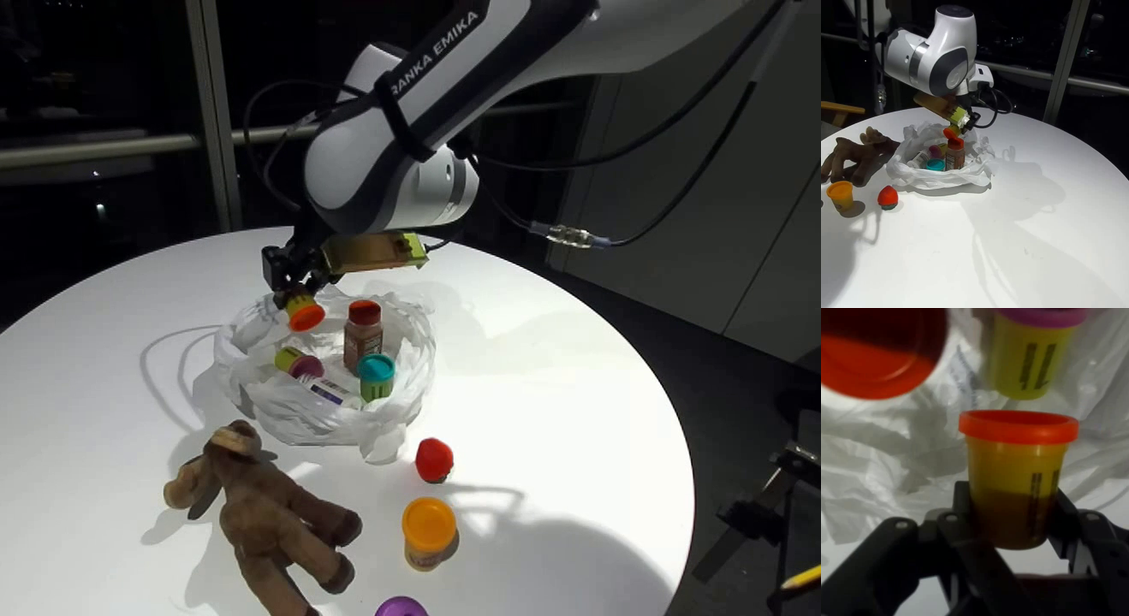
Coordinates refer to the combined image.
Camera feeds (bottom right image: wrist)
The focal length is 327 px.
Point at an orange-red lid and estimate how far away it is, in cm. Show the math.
Position in the image: (1019, 434)
Edges: (959, 423), (1078, 430)
Span in the image = √((1078 - 959)² + (430 - 423)²) = 119 px
True span ≈ 4.5 cm
Depth = focal length · true span / span in the image = 327 · 4.5 / 119 = 12.4 cm
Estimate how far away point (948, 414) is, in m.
0.223
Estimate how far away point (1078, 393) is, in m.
0.214
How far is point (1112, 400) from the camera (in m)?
0.210
